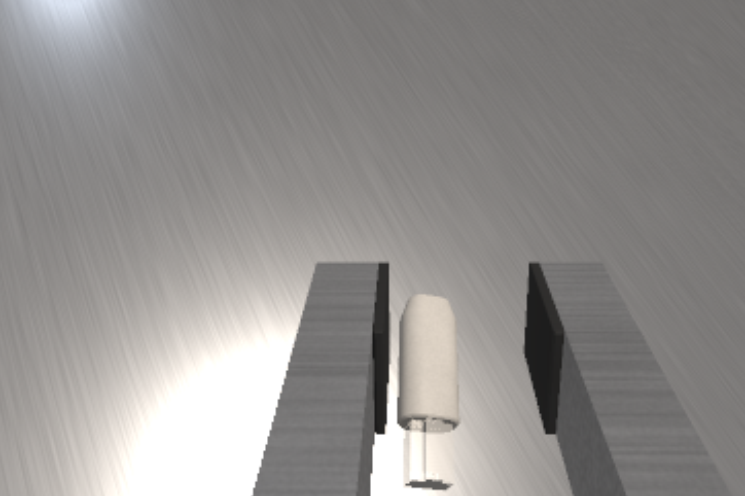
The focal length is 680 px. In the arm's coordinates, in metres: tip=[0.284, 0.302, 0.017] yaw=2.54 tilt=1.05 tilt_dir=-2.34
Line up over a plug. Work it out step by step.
Plug: pixel (429, 392)
Spot straight below the gripper: (392, 392)
Offset right in the image ~ 0.007 m
Offset up in the image ~ -0.004 m
Image right, in the arm's axes = (cos(yaw), sin(yaw)) = (cos(2.54), sin(2.54)) = (-0.824, 0.566)
Image up, in the arm's axes = (-sin(yaw), cos(yaw)) = (-0.566, -0.824)
Move = offset right * image right + offset up * image up = 0.007 * (-0.824, 0.566) + (-0.004) * (-0.566, -0.824) = (-0.004, 0.007) m
Goal = tip + move = (0.284, 0.302) + (-0.004, 0.007) = (0.280, 0.309) m
Length of the move = sqrt((-0.004)**2 + 0.007**2) = 0.008 m
Lined up to begin with (within 0.02 m)? 0.008 < 0.02, so yes
